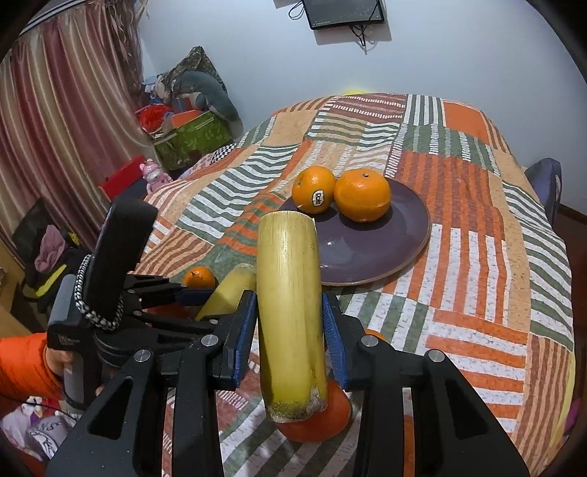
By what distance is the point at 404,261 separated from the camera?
0.189 meters

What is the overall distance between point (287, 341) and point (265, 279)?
1.28 inches

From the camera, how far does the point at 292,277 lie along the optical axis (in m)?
0.108

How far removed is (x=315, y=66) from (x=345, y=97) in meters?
0.808

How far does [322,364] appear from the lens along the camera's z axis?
98 mm

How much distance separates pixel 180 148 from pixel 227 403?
5.180 ft

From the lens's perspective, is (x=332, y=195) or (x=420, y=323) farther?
(x=332, y=195)

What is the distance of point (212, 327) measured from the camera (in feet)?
0.518

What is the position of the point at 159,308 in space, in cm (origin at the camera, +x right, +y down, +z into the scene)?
(-13.8, 7.0, 21.1)

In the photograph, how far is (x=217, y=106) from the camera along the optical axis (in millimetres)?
1357

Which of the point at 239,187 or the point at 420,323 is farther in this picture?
the point at 239,187

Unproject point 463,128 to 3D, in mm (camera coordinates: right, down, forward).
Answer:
(392, -256, 338)

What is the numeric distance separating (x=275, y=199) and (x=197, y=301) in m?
0.197

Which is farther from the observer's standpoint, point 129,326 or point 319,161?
point 319,161

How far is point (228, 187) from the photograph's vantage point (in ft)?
1.411

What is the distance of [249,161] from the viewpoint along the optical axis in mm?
482

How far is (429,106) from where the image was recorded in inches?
16.49
